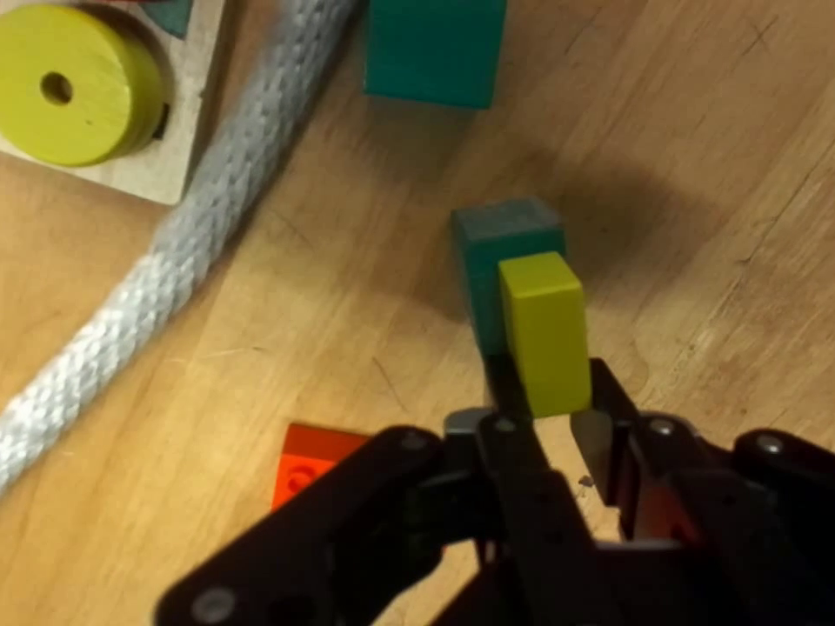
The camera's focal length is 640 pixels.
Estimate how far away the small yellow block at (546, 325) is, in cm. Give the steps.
Real span ≈ 4.0 cm
Edge pixels: (537, 254), (558, 414)
Apparent span = √((558 - 537)² + (414 - 254)²) = 161 px
Depth = focal length × real span / apparent span = 640 × 4.0 / 161 = 15.9 cm
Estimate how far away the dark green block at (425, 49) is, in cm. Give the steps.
Real span ≈ 3.3 cm
Edge pixels: (367, 46), (498, 54)
Apparent span = √((498 - 367)² + (54 - 46)²) = 131 px
Depth = focal length × real span / apparent span = 640 × 3.3 / 131 = 16.1 cm
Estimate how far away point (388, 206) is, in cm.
19.9
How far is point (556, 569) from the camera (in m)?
0.08
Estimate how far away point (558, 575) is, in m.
0.08
